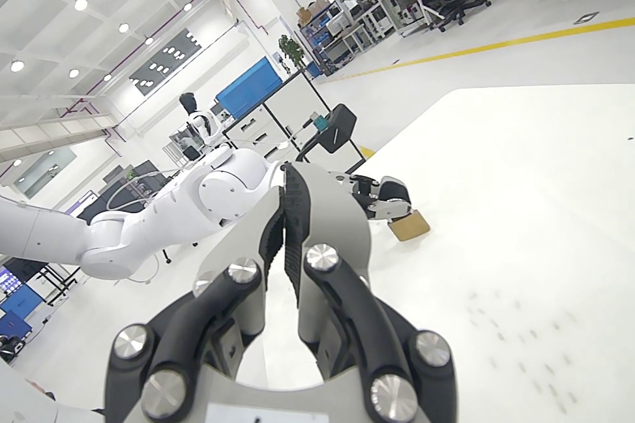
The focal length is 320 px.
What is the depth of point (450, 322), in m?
0.300
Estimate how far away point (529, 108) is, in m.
0.461
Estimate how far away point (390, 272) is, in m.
0.406
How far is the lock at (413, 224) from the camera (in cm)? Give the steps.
True size ≈ 4.2 cm
Edges: (394, 233), (424, 220)
Size in pixels = √((424 - 394)² + (233 - 220)²) = 33 px
Depth = focal length × true size / size in pixels = 320 × 4.2 / 33 = 40.7 cm
